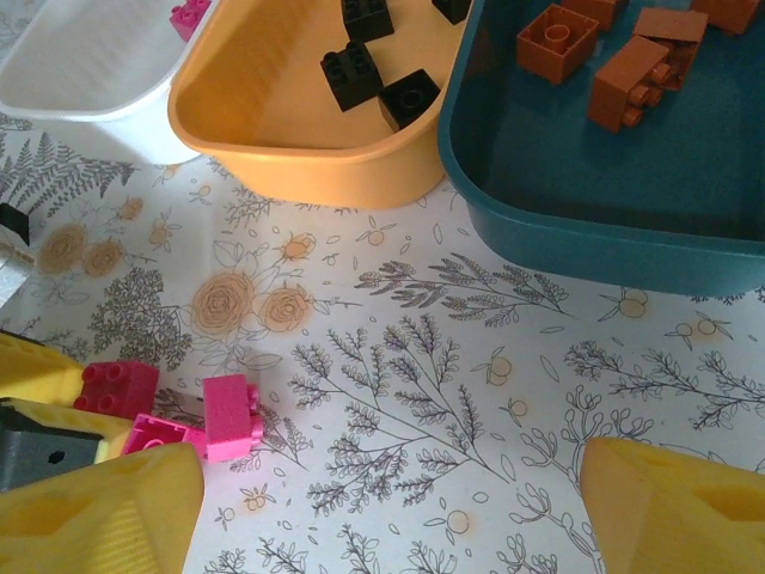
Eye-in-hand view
1. To tow the dark teal tray @ (652, 206) toward the nearer side edge of the picture, do you pull it right?
Yes
2. If you flipped this picture across its vertical axis, on which side of the pink lego @ (117, 389) would the brown-orange lego @ (558, 41) be: right or left?
Left
3. A person facing toward the camera: which side of the pink lego @ (117, 389) is the brown-orange lego @ (558, 41) on for them, right or left?
Left
4. With pixel x increasing to the right, is the dark teal tray @ (652, 206)'s x-coordinate minus the image centre's x negative or positive?
Positive
